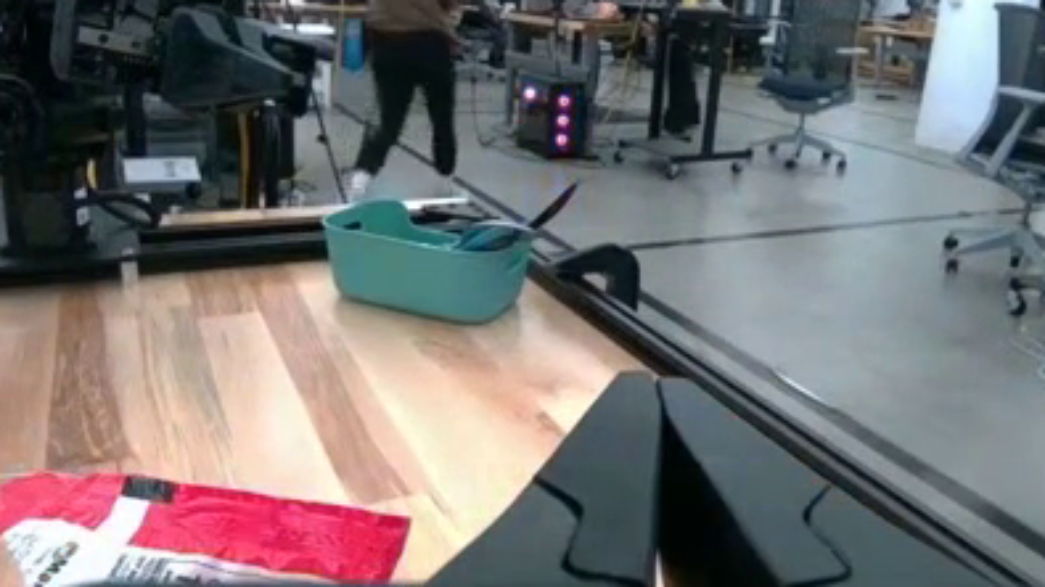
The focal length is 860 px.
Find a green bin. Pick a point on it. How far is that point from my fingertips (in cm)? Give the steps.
Where the fingertips would meet: at (658, 410), depth ≈ 10.9 cm
Green bin: at (398, 265), depth ≈ 64.4 cm
Ahead = object depth - fingertip depth = 64.4 - 10.9 = 53.5 cm
Right of the fingertips ≈ -14.3 cm
Down from the fingertips ≈ -1.7 cm
Total distance = sqrt(ahead^2 + right^2 + down^2) = sqrt(53.5^2 + (-14.3)^2 + (-1.7)^2) = 55.4 cm
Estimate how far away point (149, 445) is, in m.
0.456
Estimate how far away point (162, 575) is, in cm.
18.8
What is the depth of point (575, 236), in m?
3.935
